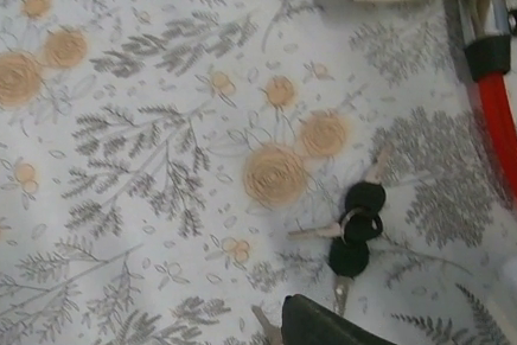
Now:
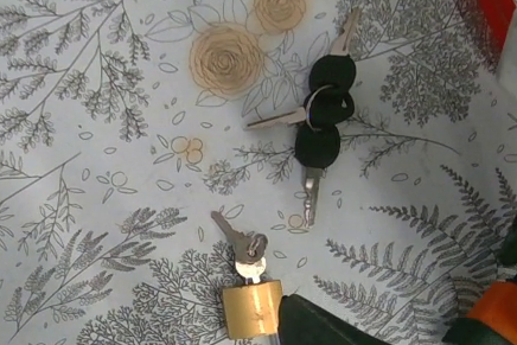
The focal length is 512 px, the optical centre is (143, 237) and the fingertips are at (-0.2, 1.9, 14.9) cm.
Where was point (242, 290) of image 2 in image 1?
out of view
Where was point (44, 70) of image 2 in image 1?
[118, 170]
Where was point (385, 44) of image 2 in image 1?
[412, 175]
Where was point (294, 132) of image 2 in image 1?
[329, 243]
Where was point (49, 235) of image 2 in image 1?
[109, 312]
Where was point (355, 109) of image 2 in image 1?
[383, 229]
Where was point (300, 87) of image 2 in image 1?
[336, 205]
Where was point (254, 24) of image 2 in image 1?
[300, 148]
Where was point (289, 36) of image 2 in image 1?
[330, 160]
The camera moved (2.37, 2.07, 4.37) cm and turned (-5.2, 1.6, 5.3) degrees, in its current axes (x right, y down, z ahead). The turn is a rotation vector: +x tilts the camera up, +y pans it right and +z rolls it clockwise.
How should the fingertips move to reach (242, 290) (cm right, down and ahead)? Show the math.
Match in image 1: out of view, so can't triangulate
Estimated depth ≈ 25.1 cm
Right of the camera = (x − centre x) × depth / focal length = (242 − 143) × 25.1 / 512 = 4.9 cm
Down from the camera = (y − centre y) × depth / focal length = (290 − 237) × 25.1 / 512 = 2.6 cm
Offset = (right, down, depth) − fingertips = (4.9, 2.6, 25.1) − (-0.2, 1.9, 14.9) = (5.1, 0.7, 10.2) cm
Would closing now pinch that exact spot? no
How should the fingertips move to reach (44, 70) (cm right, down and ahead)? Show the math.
Match in image 1: (118, 170)
Lens distortion: small
With the camera's turn undone = (118, 170) rotated by (5.2, -1.6, -5.3) degrees = (95, 125)
Disparity in y = 125 − 70 = 55 px
Pixels from centre = 125 − 237 = -112 px
Depth = (focal length × move down − pixels from centre × move ahead) / disparity = (512 × 2.07 − (-112) × 4.37) / 55 = (1059.84 − (-489.44)) / 55 = 1549.28 / 55 = 28.2 cm
Right of the camera = (x − centre x) × depth / focal length = (44 − 143) × 28.2 / 512 = -5.5 cm
Down from the camera = (y − centre y) × depth / focal length = (70 − 237) × 28.2 / 512 = -9.2 cm
Offset = (right, down, depth) − fingertips = (-5.5, -9.2, 28.2) − (-0.2, 1.9, 14.9) = (-5.3, -11.1, 13.3) cm
Would closing now pinch that exact spot? no
